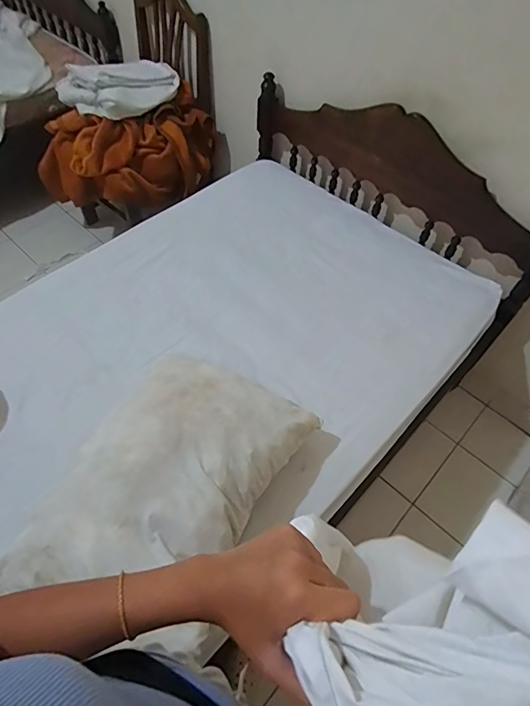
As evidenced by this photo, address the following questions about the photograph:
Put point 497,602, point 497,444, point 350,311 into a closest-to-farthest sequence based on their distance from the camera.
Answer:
point 497,602
point 350,311
point 497,444

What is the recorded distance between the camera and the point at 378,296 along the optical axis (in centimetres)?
122.3

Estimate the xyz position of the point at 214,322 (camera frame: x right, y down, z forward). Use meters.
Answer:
(-0.140, -0.086, 1.199)

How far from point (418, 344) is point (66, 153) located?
148.8 cm

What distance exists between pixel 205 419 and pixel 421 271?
2.743 feet

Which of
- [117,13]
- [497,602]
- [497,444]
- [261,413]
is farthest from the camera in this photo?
[117,13]

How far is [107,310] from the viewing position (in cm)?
119.4

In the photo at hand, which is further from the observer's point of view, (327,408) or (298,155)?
(298,155)

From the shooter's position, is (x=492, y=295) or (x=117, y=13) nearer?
(x=492, y=295)

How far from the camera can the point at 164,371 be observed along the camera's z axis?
914 millimetres

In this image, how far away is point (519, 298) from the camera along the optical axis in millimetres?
1287

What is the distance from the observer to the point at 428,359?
111.4 centimetres

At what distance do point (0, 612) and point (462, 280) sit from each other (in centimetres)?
128.9

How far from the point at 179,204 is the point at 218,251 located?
0.261 metres

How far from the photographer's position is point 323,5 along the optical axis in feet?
4.306

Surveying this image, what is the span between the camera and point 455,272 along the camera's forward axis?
4.250 ft

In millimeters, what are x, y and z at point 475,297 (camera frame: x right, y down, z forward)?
(603, -158, 1229)

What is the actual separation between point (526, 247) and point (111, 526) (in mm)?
1214

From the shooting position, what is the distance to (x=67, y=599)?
352 mm

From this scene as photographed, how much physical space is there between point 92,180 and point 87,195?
0.491 ft

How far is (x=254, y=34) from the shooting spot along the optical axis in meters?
1.438

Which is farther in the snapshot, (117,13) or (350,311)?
(117,13)

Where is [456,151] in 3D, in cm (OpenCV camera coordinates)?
(53.6, -56.5, 120.2)
